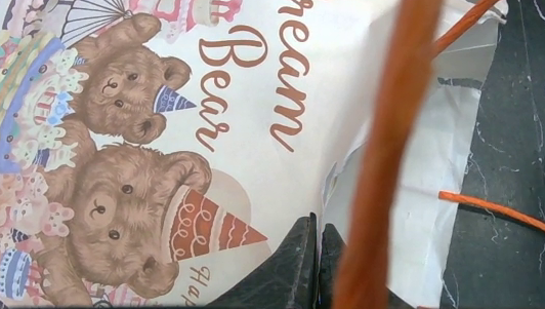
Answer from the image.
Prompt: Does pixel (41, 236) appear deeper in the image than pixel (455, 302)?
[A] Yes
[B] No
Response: B

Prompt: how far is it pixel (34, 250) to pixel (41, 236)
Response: 7 millimetres

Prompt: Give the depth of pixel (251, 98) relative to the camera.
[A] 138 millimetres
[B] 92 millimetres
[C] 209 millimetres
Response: C

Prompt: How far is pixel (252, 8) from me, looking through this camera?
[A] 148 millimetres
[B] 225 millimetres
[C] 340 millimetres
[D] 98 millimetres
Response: B

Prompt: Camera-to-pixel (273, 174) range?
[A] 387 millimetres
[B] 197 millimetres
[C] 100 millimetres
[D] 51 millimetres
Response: B

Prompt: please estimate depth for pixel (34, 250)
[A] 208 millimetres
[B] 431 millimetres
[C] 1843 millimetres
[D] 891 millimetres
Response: A

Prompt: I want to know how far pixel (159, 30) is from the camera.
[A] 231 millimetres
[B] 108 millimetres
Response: A

